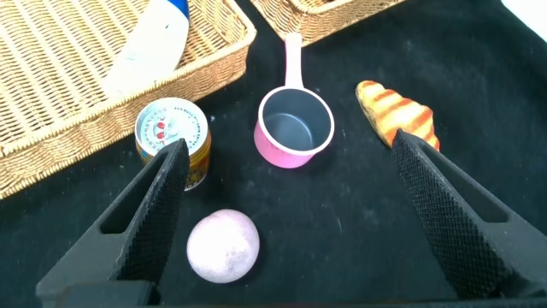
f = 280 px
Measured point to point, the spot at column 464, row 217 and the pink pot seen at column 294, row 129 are 286 millimetres apart.
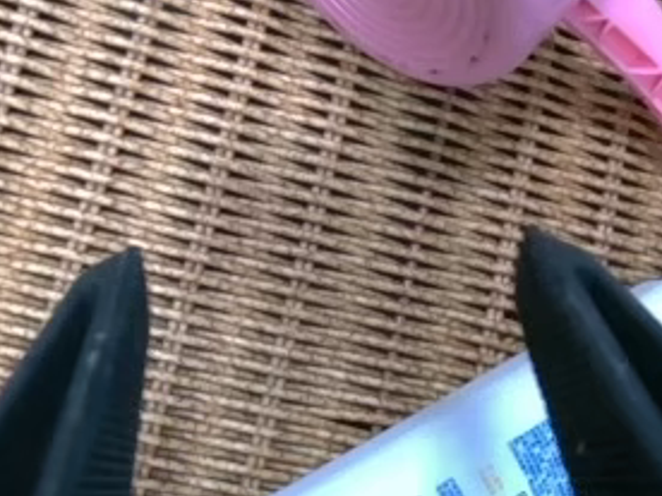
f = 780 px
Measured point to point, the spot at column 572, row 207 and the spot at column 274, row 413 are 108 millimetres apart.
